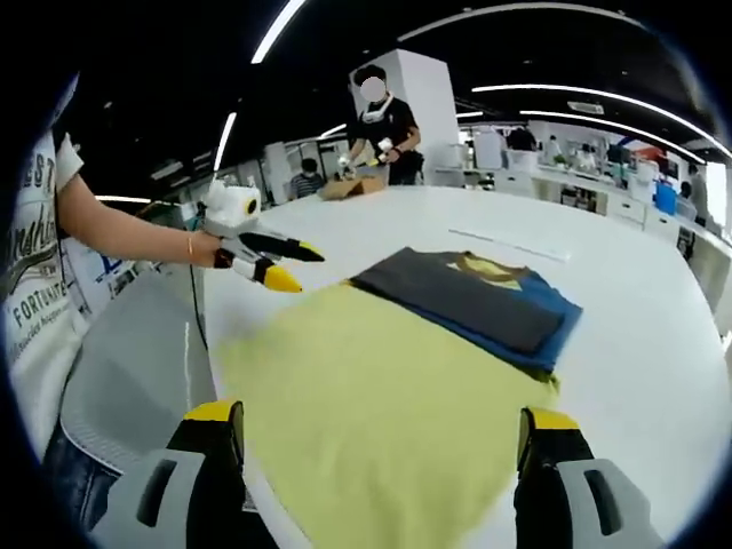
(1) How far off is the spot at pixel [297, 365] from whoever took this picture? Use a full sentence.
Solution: The camera is separated from the spot at pixel [297, 365] by 0.264 m.
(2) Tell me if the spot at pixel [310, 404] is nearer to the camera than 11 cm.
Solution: no
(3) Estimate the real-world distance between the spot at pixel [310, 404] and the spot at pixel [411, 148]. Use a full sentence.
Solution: distance from the spot at pixel [310, 404] to the spot at pixel [411, 148] is roughly 1.532 m
